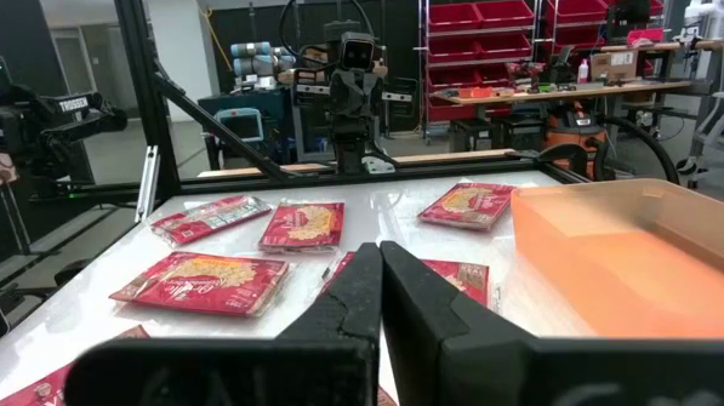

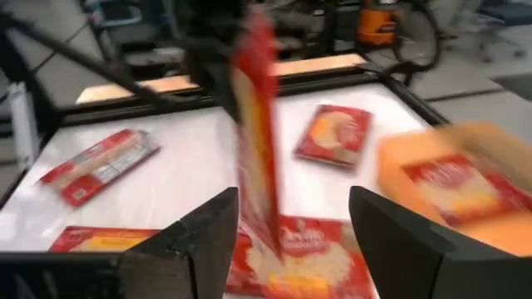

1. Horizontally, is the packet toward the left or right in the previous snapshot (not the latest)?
left
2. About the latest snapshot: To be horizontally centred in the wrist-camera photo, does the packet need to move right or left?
right
